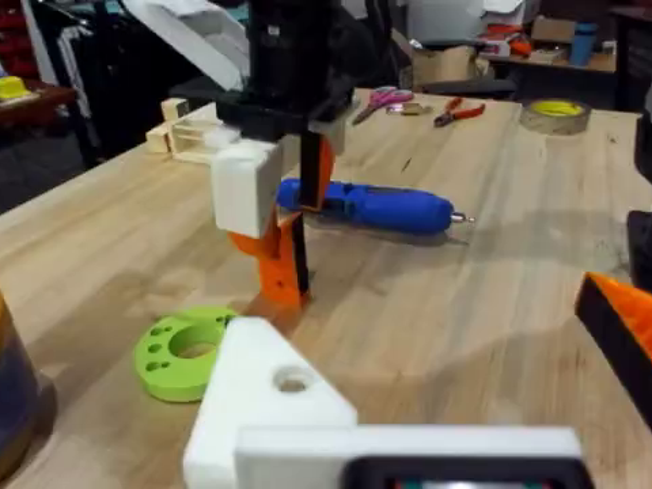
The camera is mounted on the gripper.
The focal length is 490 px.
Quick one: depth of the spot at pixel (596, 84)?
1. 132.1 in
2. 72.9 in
2.
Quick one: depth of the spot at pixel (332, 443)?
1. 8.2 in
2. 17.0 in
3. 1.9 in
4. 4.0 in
4.
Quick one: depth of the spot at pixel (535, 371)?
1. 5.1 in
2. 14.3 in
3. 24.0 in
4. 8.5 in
2.
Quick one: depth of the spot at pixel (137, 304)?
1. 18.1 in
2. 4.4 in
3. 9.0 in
1.
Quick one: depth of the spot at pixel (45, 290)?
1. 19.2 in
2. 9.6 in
1.
